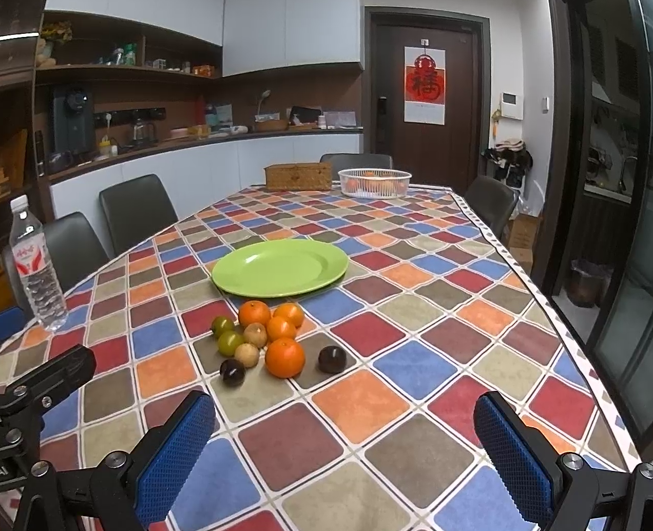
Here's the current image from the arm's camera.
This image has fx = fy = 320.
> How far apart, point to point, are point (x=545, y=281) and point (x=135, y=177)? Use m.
2.51 m.
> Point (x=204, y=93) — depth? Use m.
2.27 m.
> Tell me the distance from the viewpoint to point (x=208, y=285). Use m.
0.49 m.
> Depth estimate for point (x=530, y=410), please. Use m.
0.23 m.
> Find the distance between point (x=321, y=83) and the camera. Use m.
2.19 m.
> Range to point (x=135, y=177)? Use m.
1.24 m.
